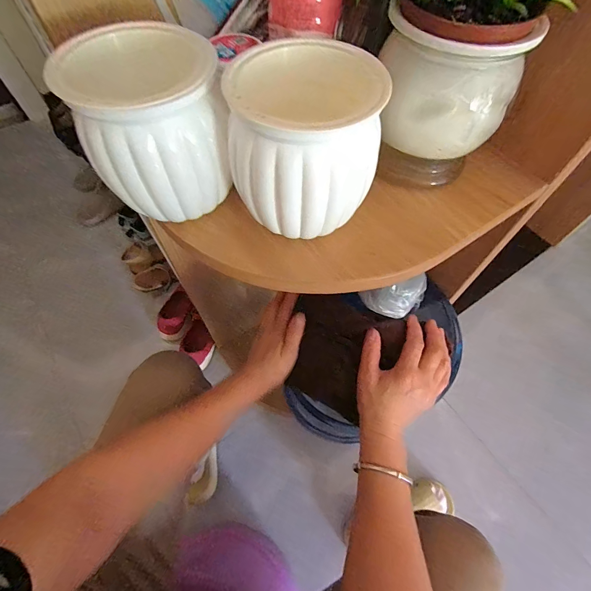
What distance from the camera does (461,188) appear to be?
0.312 metres

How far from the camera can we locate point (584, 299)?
119.0cm

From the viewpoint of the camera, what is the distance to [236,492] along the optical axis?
29.00 inches

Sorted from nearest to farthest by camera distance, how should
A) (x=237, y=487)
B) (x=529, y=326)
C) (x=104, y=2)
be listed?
(x=104, y=2), (x=237, y=487), (x=529, y=326)

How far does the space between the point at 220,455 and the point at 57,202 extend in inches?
31.49

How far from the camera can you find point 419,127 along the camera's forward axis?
25.4 centimetres

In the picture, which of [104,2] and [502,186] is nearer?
[104,2]

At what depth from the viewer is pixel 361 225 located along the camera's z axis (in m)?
0.272

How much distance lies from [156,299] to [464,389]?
1.264m

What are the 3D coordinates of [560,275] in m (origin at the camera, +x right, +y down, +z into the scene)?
(1.039, -0.077, 1.281)

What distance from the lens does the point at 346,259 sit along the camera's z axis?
0.899 feet

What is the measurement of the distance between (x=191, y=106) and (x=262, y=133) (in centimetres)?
5.0

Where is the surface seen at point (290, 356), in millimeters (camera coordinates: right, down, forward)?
(-7, 79, 424)

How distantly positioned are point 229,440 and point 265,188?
27.33 inches

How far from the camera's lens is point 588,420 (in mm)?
1035

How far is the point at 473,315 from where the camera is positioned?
4.625 ft

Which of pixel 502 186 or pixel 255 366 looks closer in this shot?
pixel 502 186

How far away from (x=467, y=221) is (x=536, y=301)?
4.207 feet

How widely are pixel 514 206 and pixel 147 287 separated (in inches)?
36.58

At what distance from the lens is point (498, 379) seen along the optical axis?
131.0cm

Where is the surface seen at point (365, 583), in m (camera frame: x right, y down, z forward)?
(0.066, 0.271, 0.307)

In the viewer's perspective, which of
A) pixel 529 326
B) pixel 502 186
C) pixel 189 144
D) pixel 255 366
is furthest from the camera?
pixel 529 326

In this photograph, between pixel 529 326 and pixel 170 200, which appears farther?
pixel 529 326
